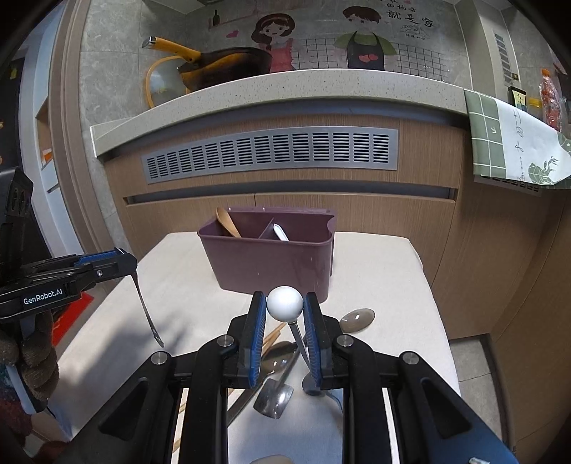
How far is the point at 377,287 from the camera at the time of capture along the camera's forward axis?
31.5cm

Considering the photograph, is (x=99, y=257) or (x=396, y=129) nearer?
(x=99, y=257)

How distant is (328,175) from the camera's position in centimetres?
40.4

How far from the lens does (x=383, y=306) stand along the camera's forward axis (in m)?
0.28

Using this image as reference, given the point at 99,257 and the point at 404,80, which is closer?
the point at 99,257

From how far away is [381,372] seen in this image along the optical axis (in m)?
0.06

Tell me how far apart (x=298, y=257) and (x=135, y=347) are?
0.27 metres

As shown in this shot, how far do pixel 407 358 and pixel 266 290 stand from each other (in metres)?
0.26

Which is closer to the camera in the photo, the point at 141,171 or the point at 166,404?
the point at 166,404

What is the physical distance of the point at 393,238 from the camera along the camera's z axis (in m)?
0.43

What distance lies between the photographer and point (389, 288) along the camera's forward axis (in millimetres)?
309

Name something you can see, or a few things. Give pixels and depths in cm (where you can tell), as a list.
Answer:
- tan wooden spoon (226, 221): 33.5 cm
- yellow handle (173, 48)

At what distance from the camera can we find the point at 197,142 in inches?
16.42

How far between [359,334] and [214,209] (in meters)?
0.41

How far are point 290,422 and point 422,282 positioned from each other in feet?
0.94

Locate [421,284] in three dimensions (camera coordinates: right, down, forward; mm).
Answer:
(223, 69, 303)

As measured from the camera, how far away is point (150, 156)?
1.485 ft

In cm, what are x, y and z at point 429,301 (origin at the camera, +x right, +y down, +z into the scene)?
(22.0, 8.9, 27.1)
